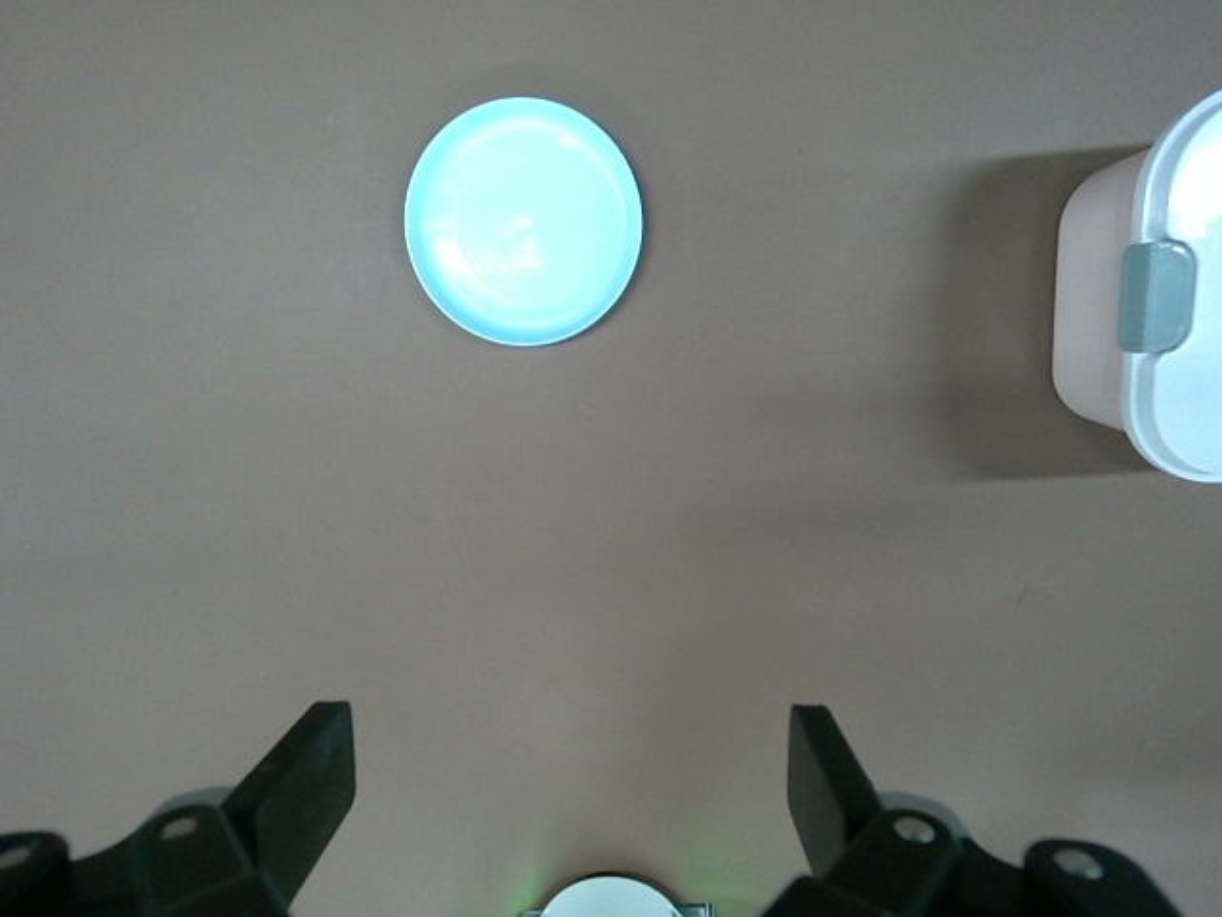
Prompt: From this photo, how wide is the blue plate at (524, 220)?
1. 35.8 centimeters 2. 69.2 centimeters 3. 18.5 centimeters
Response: 3

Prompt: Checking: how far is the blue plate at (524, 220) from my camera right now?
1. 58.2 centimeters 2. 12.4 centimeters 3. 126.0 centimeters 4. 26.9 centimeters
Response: 1

